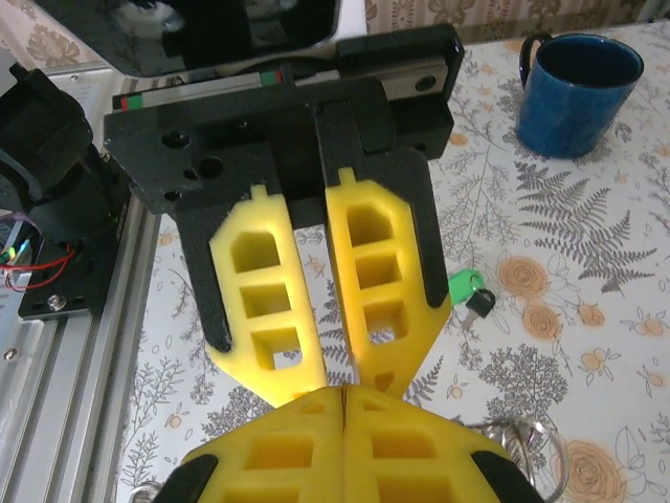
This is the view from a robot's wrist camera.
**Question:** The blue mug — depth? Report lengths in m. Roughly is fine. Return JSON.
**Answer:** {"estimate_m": 0.35}

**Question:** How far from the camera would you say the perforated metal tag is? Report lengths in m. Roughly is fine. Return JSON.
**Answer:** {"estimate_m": null}

